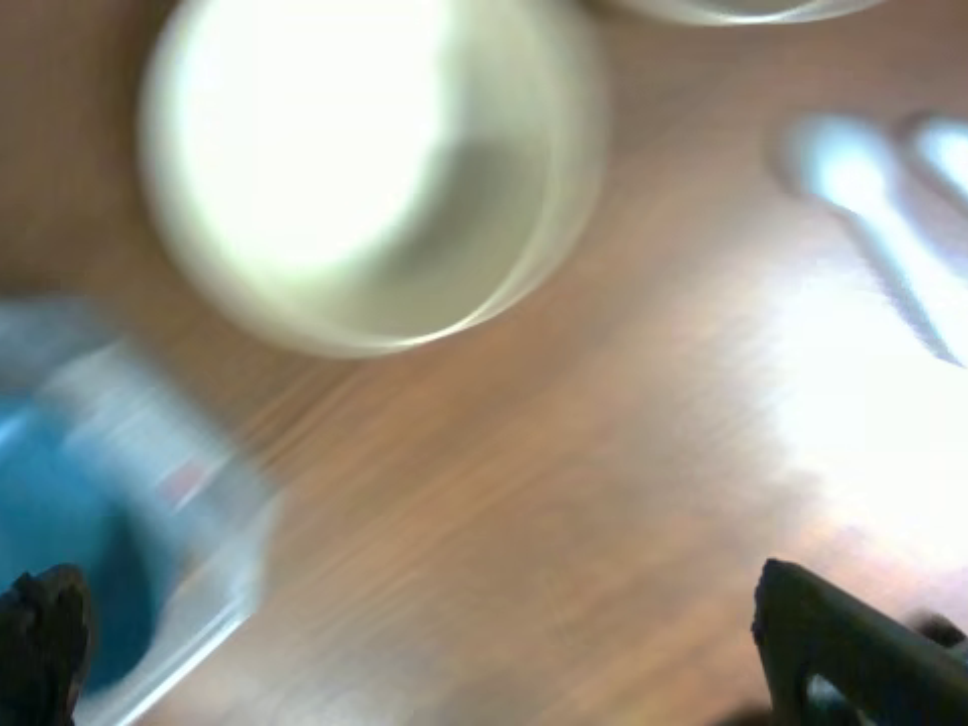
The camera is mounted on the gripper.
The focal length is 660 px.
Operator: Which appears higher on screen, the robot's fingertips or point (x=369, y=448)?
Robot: Point (x=369, y=448).
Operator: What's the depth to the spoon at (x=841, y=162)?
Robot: 31.3 centimetres.
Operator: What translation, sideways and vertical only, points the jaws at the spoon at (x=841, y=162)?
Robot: Right 20.8 centimetres / up 2.8 centimetres.
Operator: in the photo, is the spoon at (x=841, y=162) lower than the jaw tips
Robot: No.
